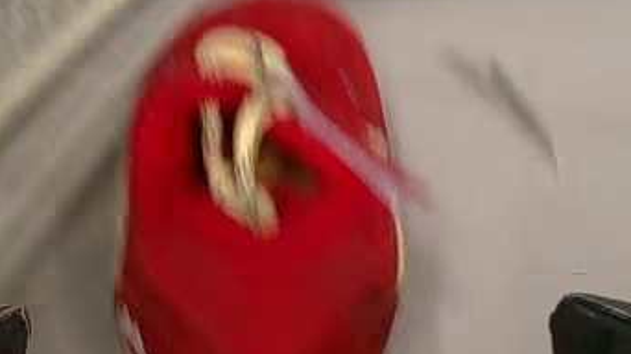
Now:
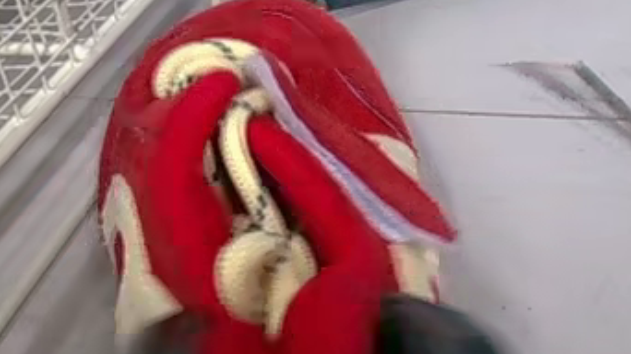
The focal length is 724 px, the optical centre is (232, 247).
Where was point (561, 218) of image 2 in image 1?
[465, 169]
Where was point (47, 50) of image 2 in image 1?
out of view
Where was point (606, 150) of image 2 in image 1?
[502, 126]
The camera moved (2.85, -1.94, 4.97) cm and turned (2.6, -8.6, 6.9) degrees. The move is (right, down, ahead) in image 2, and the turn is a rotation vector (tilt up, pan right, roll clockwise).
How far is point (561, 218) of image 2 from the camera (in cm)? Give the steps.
Match in image 1: (465, 169)
Lens distortion: small
Without the rotation = (465, 169) rotated by (-2.6, 8.6, -6.9) degrees = (580, 163)
Disparity in y = 163 - 218 = -55 px
Pixels from centre = 163 - 247 = -84 px
Depth = (focal length · move down - pixels from centre · move ahead) / disparity = (724 · (-1.94) - (-84) · 4.97) / (-55) = (-1404.56 - (-417.48)) / (-55) = -987.08 / (-55) = 17.9 cm
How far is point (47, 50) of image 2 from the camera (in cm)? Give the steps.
Match in image 1: out of view, so can't triangulate
Depth by eye ≈ 18.0 cm
